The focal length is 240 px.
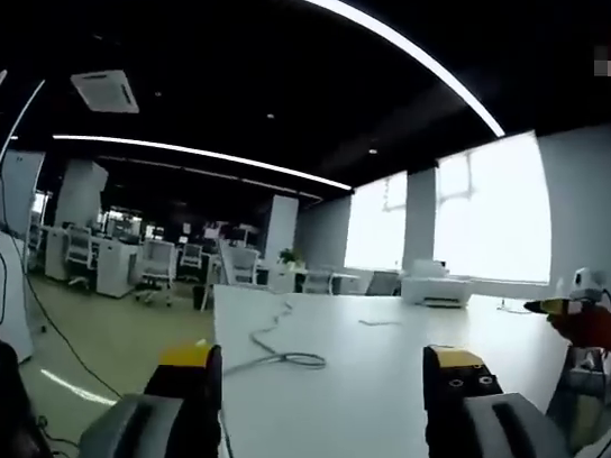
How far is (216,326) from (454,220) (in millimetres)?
3215

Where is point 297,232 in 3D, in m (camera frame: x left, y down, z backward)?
(0.264, 0.122, -7.445)

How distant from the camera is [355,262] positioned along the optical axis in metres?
4.713

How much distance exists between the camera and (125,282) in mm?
2634

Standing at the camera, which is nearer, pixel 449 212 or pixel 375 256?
pixel 449 212

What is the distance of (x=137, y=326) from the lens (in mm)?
1820

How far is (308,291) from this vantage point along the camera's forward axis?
11.216 feet

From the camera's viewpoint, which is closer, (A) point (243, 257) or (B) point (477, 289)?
(B) point (477, 289)

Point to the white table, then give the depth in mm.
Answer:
(370, 408), 219 mm

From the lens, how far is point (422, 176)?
11.062 feet

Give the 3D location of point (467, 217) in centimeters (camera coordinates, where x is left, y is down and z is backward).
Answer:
(-212.9, -17.8, -258.2)

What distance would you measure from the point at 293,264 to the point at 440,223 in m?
2.423

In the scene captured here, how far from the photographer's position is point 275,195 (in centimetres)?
602.5

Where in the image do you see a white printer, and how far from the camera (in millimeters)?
(437, 292), 1141 millimeters

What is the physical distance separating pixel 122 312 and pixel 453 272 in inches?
163.57

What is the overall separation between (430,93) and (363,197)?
9.818ft

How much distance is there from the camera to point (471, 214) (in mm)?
2532

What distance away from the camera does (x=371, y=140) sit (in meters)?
3.273

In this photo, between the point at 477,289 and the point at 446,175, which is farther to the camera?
the point at 446,175
